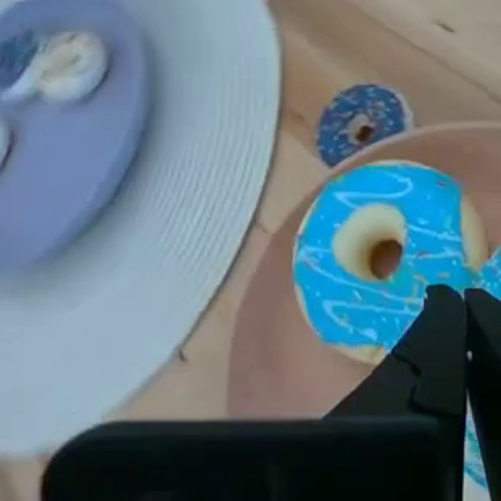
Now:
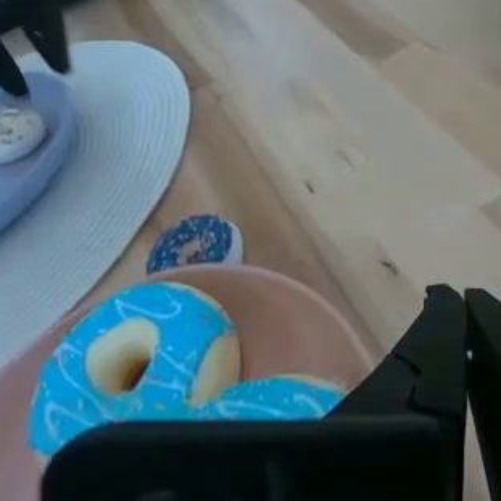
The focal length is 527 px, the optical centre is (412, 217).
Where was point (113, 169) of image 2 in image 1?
[209, 69]
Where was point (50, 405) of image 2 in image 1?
[326, 302]
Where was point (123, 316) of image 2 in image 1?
[352, 206]
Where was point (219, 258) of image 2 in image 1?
[400, 126]
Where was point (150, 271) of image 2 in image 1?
[332, 159]
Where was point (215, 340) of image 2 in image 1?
[460, 203]
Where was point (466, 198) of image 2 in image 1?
out of view
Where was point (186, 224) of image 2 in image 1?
[342, 101]
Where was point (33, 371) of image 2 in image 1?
[270, 281]
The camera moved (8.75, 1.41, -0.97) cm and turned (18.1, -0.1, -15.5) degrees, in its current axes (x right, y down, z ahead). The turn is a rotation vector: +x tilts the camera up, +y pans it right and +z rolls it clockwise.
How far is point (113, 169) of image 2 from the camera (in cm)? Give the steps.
Same point in image 1: (209, 69)
Lens distortion: small
Without the rotation = (209, 69) rotated by (-18.1, 0.1, 15.5) degrees = (243, 192)
Shift in x = 243 - 113 = 130 px
Pixels from centre = 243 - 412 = -169 px
Depth = (focal length × move right - pixels from centre × move ahead) / shift = (527 × 8.75 - (-169) × (-0.97)) / 130 = (4611.25 - 163.93) / 130 = 4447.32 / 130 = 34.2 cm
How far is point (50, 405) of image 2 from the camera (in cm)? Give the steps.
Same point in image 1: (326, 302)
Lens distortion: too large to triangulate
Depth ≈ 19.6 cm
